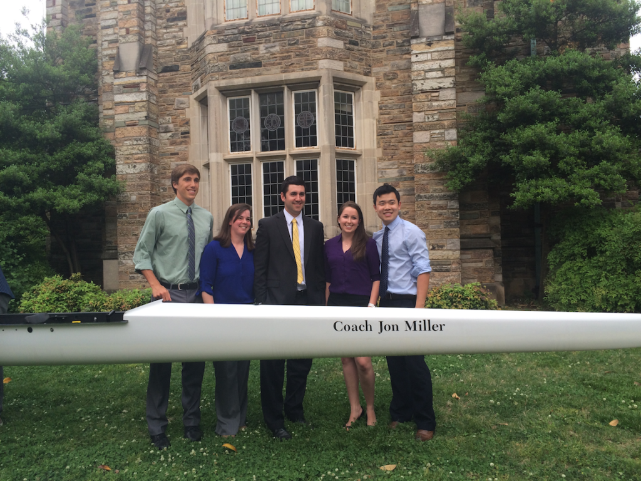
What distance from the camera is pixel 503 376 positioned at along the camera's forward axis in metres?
4.81

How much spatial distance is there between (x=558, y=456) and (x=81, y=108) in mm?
9717

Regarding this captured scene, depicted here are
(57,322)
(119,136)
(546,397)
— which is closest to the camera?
(57,322)

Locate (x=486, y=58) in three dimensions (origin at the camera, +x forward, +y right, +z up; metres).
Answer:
(8.39, 2.88, 3.16)

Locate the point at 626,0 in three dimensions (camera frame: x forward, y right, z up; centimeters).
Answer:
(776, 492, 385)

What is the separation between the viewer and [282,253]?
355 centimetres

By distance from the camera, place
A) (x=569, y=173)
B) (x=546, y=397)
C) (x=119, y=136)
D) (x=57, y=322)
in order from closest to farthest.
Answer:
(x=57, y=322) → (x=546, y=397) → (x=569, y=173) → (x=119, y=136)

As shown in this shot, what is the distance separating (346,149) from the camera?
8.39 m

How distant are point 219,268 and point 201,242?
0.26 meters

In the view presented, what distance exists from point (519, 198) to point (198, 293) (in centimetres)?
570

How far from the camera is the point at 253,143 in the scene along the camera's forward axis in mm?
8492

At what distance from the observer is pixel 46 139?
9000 millimetres

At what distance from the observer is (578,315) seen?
3.02 meters

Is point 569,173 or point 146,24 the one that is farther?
point 146,24

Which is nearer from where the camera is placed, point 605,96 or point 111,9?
point 605,96

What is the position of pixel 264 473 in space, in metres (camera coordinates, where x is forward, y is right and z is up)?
(2.95, -0.34, -1.42)

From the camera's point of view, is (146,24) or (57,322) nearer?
(57,322)

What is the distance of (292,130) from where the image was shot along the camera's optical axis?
8406 millimetres

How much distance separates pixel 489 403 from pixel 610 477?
1.31 m

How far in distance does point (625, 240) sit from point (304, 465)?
20.3 feet

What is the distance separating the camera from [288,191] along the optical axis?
355 cm

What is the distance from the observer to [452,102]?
26.3 feet

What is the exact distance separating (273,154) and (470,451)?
628 cm
